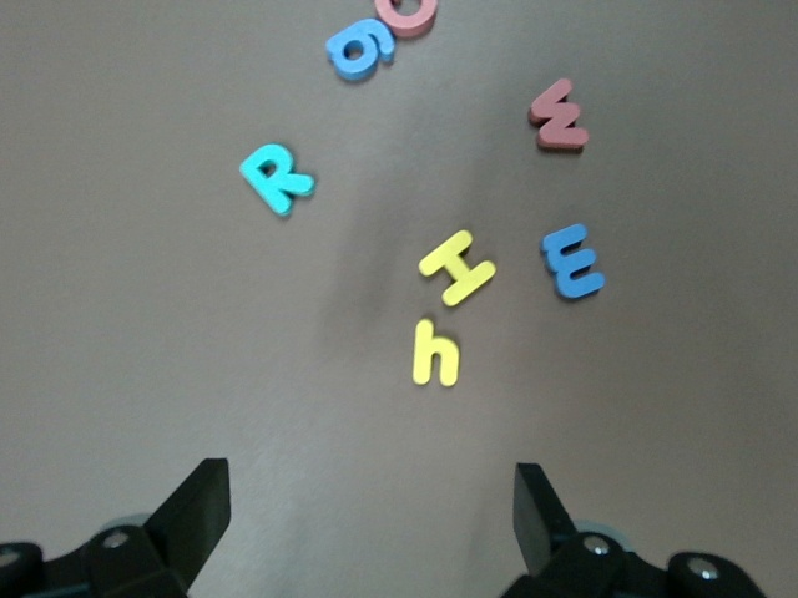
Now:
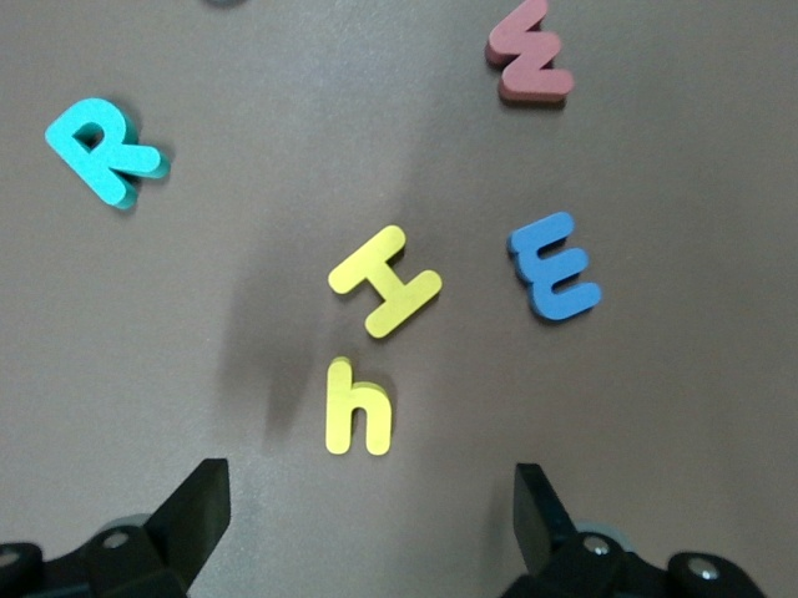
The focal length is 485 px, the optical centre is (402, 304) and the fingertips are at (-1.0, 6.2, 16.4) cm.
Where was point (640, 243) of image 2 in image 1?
[633, 247]
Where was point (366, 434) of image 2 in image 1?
[440, 371]
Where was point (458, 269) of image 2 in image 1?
[506, 261]
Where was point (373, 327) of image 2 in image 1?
[447, 298]
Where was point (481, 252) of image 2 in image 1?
[522, 249]
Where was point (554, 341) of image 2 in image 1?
[570, 313]
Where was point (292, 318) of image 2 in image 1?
[392, 291]
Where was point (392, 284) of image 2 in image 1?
[461, 270]
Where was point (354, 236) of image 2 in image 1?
[437, 237]
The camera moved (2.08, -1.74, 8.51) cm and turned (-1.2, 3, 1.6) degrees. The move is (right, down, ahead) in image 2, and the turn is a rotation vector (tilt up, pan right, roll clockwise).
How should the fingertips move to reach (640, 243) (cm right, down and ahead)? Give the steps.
Same point in image 1: (633, 247)
Lens distortion: small
Corrected for the turn = (633, 247) rotated by (1.2, -3, -1.6) degrees = (601, 232)
Shift in x = 601 − 640 = -39 px
Pixels from centre = 601 − 402 = 199 px
Depth = (focal length × move right − pixels from centre × move ahead) / shift = (485 × 2.08 − 199 × 8.51) / (-39) = (1008.8 − 1693.49) / (-39) = -684.69 / (-39) = 17.6 cm
Right of the camera = (x − centre x) × depth / focal length = (640 − 402) × 17.6 / 485 = 8.6 cm
Down from the camera = (y − centre y) × depth / focal length = (243 − 304) × 17.6 / 485 = -2.2 cm
From the fingertips = (right, down, depth) − fingertips = (8.6, -2.2, 17.6) − (-1.0, 6.2, 16.4) = (9.6, -8.4, 1.2) cm
Between the fingers? no
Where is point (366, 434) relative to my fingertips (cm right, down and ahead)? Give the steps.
Same point in image 1: (440, 371)
Lens distortion: small
Corrected for the turn = (440, 371) rotated by (1.2, -3, -1.6) degrees = (416, 360)
Shift in y = 360 − 434 = -74 px
Pixels from centre = 360 − 304 = 56 px
Depth = (focal length × move down − pixels from centre × move ahead) / shift = (485 × (-1.74) − 56 × 8.51) / (-74) = (-843.9 − 476.56) / (-74) = -1320.46 / (-74) = 17.8 cm
Right of the camera = (x − centre x) × depth / focal length = (366 − 402) × 17.8 / 485 = -1.3 cm
Down from the camera = (y − centre y) × depth / focal length = (434 − 304) × 17.8 / 485 = 4.8 cm
From the fingertips = (right, down, depth) − fingertips = (-1.3, 4.8, 17.8) − (-1.0, 6.2, 16.4) = (-0.3, -1.4, 1.4) cm
Between the fingers? maybe
